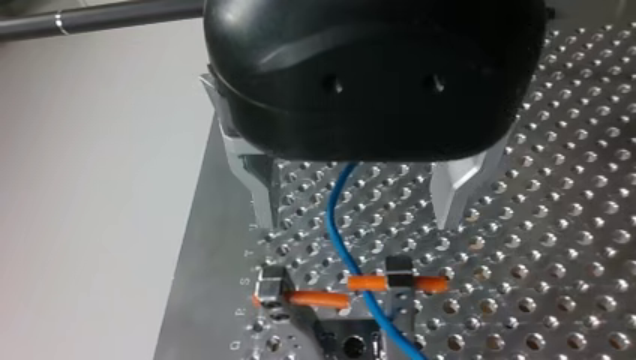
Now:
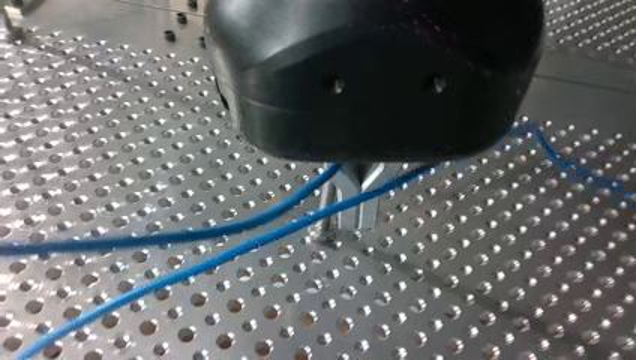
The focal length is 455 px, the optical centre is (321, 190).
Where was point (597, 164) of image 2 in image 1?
out of view
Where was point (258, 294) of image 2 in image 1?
out of view
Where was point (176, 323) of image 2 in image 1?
out of view
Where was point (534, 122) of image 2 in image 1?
out of view
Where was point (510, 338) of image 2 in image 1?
out of view
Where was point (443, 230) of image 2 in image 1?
out of view
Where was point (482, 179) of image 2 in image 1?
out of view
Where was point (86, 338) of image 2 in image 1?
out of view
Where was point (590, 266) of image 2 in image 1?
out of view
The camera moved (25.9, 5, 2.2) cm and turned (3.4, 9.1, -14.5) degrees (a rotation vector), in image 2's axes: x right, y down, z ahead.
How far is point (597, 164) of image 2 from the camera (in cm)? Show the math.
Match in image 1: out of view, so can't triangulate
Estimated depth: about 35.5 cm
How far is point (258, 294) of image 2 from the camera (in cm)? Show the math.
Match in image 1: out of view, so can't triangulate
Estimated depth: about 25.8 cm
